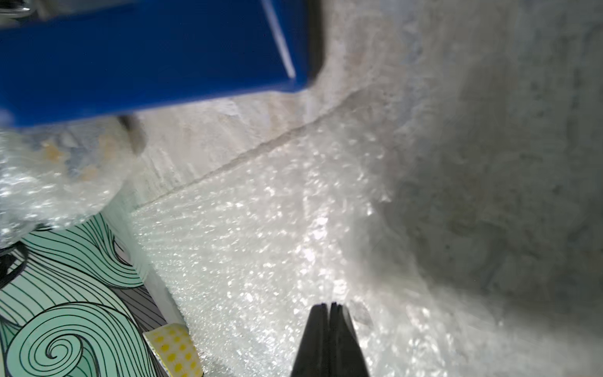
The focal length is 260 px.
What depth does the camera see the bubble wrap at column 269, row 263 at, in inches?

about 6.2 in

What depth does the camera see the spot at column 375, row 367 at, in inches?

about 5.1 in

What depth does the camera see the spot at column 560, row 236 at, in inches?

about 2.2 in

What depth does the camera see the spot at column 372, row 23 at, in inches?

about 2.6 in

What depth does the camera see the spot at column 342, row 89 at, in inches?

about 3.1 in

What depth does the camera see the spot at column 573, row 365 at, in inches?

about 2.7 in

